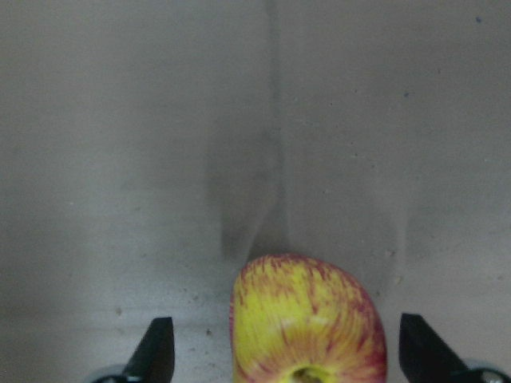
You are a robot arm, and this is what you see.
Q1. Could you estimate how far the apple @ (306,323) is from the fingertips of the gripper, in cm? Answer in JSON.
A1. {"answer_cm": 4.2}

